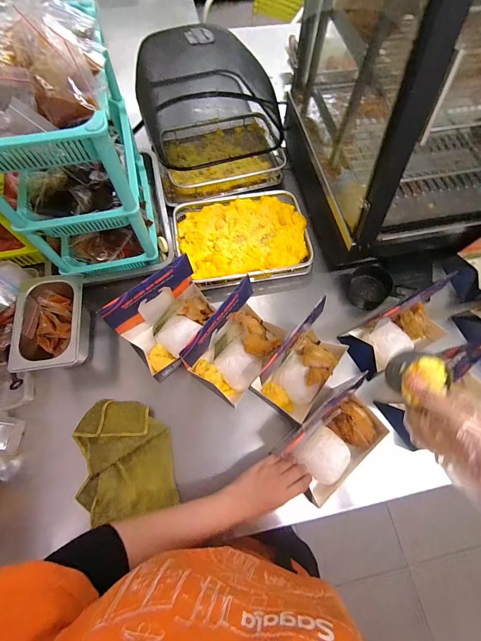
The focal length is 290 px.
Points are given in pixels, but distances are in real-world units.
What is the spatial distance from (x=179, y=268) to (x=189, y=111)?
2.269 ft

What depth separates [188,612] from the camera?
23.3 centimetres

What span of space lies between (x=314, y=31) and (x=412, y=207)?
1.307ft

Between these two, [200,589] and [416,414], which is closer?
[200,589]

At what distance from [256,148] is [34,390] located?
80.9 centimetres

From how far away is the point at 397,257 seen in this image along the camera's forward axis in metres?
0.666

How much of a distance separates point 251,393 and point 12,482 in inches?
19.46

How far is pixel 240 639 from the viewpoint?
0.223m

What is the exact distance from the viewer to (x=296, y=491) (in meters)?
0.443

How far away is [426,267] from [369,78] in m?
0.400

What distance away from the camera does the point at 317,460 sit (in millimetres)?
488

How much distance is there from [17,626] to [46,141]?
48.4cm

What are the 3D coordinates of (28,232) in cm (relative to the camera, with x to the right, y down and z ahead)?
(-33.0, -13.6, 44.8)

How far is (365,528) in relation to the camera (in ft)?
3.851

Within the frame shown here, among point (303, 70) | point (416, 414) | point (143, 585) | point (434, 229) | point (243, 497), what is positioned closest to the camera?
point (143, 585)

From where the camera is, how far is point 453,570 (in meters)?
1.018

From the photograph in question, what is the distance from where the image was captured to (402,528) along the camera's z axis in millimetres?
1132

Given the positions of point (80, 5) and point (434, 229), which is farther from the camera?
point (434, 229)

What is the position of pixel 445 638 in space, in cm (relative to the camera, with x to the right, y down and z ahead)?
(70.3, 109.0, 98.9)

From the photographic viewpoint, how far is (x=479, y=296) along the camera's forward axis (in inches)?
24.59

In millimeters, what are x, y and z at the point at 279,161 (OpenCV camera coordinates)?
(105, -429, 779)

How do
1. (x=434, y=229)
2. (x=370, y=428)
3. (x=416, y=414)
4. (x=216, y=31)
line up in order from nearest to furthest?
(x=416, y=414), (x=370, y=428), (x=434, y=229), (x=216, y=31)
